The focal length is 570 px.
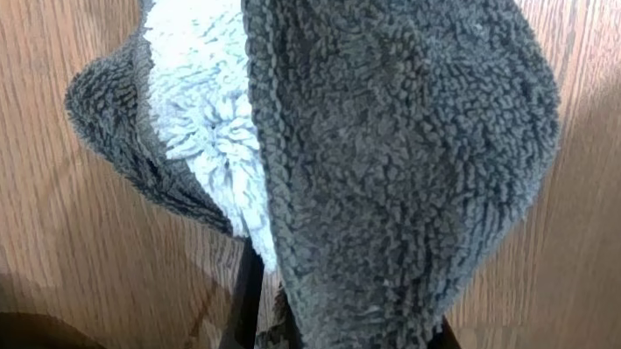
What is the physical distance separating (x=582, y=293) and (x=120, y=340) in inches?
17.15

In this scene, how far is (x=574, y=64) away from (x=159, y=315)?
1.357 feet

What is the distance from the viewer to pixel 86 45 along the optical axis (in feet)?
1.39

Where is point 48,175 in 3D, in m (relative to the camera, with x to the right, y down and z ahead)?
(-0.223, 0.000, 0.462)

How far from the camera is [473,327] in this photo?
0.54 m

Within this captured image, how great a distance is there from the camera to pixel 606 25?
439 millimetres

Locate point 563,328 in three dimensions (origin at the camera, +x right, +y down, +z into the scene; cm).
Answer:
(23.6, 14.5, 53.9)

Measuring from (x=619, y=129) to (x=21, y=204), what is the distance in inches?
19.75

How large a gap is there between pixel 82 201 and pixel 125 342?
6.05 inches

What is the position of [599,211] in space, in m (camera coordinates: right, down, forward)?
(0.243, 0.031, 0.495)

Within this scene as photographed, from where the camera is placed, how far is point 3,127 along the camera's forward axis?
1.457 ft

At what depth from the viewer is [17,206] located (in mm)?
473

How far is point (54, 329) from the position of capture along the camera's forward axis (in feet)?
1.72

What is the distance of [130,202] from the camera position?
18.75 inches

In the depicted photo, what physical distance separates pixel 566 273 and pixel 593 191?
0.08 metres

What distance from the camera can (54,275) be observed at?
1.644ft

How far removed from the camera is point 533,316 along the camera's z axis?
533 mm
